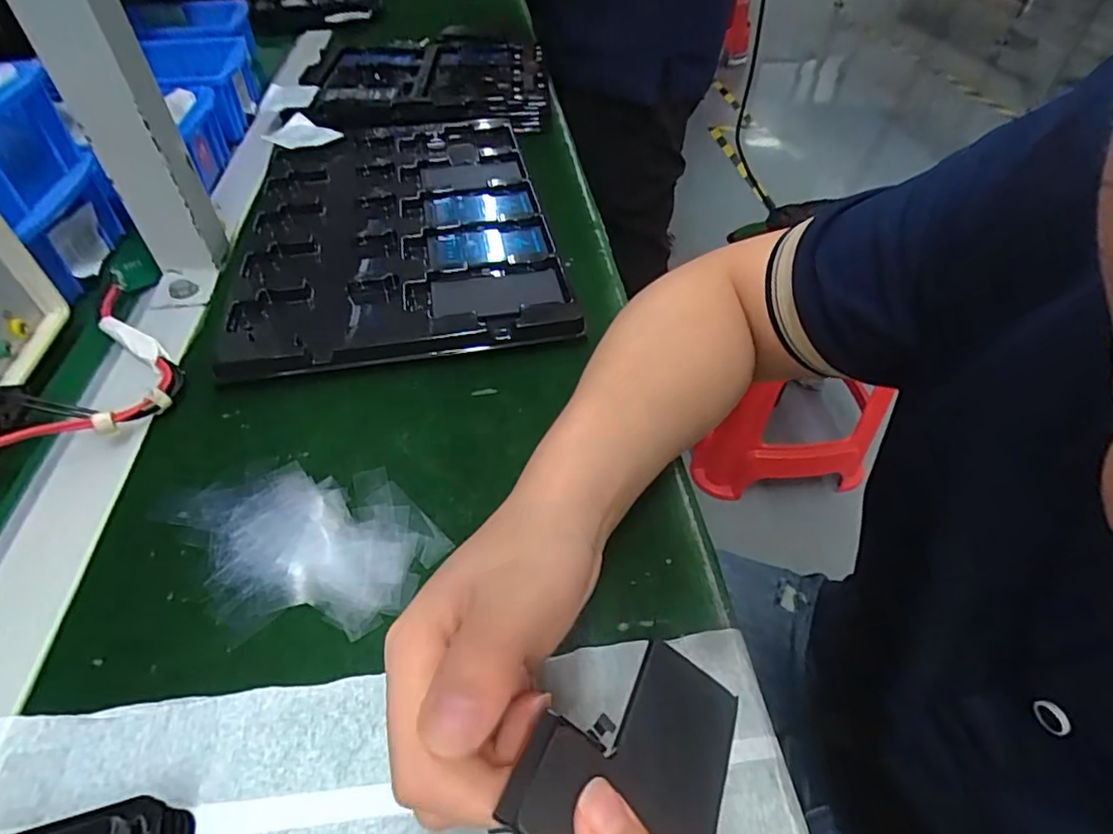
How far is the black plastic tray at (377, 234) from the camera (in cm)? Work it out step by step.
Edges: (213, 353), (581, 306)
Actual span ≈ 29.5 cm
Span in pixels = √((581 - 213)² + (353 - 306)²) = 371 px
Focal length ≈ 580 px
Distance = focal length × actual span / span in pixels = 580 × 29.5 / 371 = 46.1 cm
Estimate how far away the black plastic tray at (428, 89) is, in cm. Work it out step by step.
Edges: (306, 80), (547, 86)
Actual span ≈ 26.8 cm
Span in pixels = √((547 - 306)² + (86 - 80)²) = 241 px
Distance = focal length × actual span / span in pixels = 580 × 26.8 / 241 = 64.5 cm
